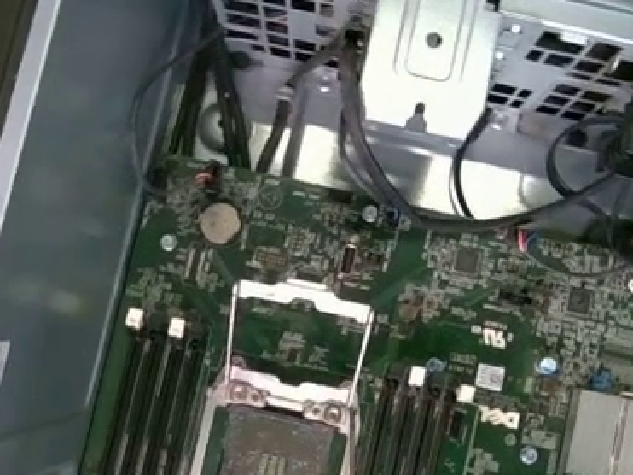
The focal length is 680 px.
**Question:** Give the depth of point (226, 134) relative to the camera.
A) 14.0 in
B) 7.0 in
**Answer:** A)

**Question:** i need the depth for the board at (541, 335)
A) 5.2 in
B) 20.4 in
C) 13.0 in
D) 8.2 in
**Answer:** C)

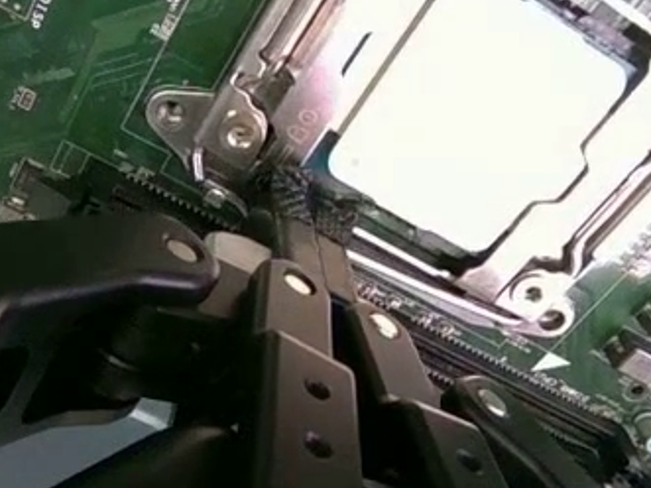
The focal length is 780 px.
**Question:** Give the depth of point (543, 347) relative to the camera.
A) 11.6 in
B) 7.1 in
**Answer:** B)

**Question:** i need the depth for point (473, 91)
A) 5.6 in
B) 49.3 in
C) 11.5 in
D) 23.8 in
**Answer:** A)

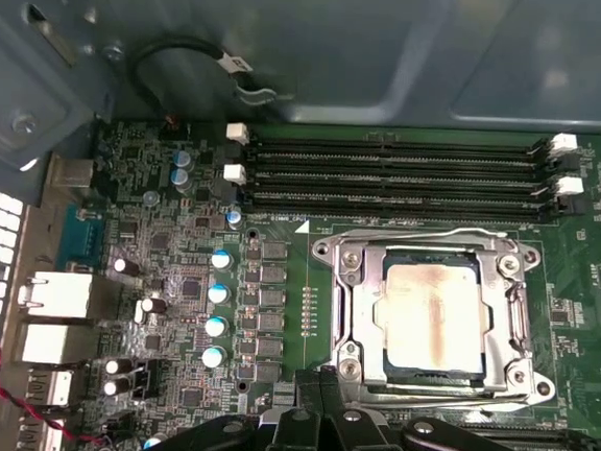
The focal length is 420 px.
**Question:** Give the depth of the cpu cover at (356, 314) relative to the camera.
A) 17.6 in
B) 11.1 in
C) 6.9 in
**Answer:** C)

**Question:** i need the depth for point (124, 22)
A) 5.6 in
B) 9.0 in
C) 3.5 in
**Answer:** A)

